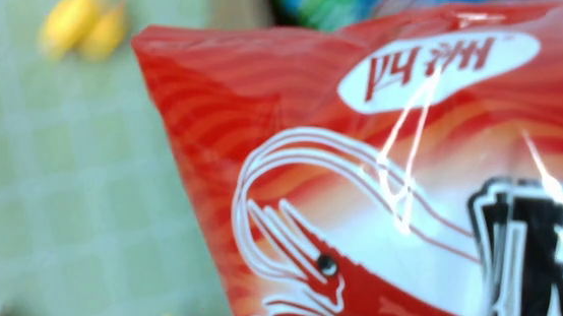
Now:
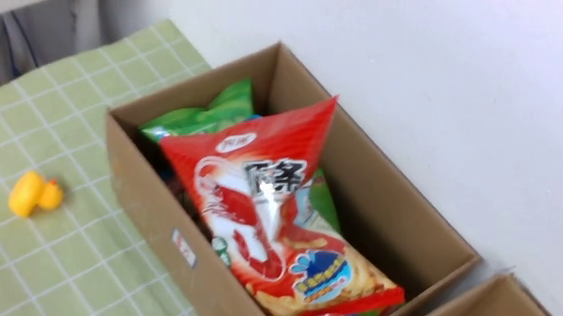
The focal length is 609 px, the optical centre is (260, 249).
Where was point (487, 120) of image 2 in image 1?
out of view
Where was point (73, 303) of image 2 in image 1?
[83, 220]
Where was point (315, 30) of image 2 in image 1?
out of view
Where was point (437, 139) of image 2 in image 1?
out of view
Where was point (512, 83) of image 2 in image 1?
out of view
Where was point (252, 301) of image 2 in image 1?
out of view
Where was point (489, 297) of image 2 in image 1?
out of view
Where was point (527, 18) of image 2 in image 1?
out of view
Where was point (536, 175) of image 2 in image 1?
out of view
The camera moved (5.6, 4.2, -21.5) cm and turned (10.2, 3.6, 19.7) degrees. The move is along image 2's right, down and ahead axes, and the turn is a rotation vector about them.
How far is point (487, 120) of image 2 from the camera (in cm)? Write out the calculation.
Same point in image 1: out of view, so can't triangulate
Depth ≈ 49.0 cm
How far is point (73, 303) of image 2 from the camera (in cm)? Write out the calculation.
Same point in image 1: (83, 220)
Lens distortion: small
With the camera's turn undone = (83, 220) rotated by (-10.2, -3.6, -19.7) degrees = (58, 398)
Parallax in y = 398 − 303 = 95 px
Pixels from centre = 398 − 249 = 149 px
Depth = (focal length × move down − pixels from centre × move ahead) ÷ parallax = (609 × 4.2 − 149 × (-21.5)) ÷ 95 = (2557.8 − (-3203.5)) ÷ 95 = 5761.3 ÷ 95 = 60.6 cm
